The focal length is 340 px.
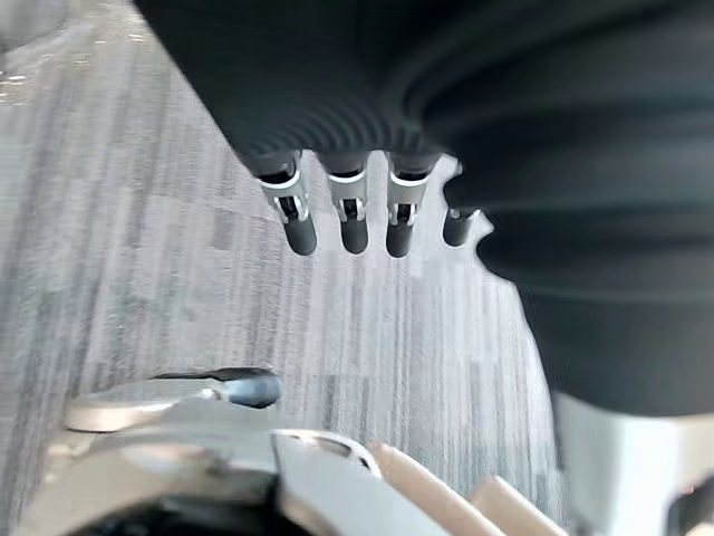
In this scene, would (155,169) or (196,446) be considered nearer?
(196,446)

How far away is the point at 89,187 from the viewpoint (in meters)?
0.507

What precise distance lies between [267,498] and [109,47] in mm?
747

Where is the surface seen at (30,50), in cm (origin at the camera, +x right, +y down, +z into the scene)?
(-51.4, -34.7, 50.5)

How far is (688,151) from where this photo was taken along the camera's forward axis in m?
0.046

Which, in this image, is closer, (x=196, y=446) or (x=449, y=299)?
(x=196, y=446)

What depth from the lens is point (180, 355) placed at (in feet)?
1.697

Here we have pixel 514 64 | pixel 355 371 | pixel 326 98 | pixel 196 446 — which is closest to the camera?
pixel 514 64

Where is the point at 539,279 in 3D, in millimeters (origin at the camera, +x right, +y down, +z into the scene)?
(32, 0, 64)

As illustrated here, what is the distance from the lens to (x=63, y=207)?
0.490 meters

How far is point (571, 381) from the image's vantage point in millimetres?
70

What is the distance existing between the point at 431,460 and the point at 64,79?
2.961 ft

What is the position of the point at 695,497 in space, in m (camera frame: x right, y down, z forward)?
(0.092, 0.061, 0.093)

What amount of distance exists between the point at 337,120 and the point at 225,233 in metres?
0.549

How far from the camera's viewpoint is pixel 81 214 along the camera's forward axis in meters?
0.497

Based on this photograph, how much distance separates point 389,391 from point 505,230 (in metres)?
0.634

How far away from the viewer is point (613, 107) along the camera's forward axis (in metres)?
0.047

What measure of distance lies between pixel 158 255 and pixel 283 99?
548 mm

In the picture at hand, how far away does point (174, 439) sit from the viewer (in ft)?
0.364

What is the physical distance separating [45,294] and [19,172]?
0.179 metres

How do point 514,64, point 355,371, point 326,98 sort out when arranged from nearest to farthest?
point 514,64
point 326,98
point 355,371

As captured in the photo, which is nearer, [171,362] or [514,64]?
[514,64]

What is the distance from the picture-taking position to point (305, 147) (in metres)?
0.092
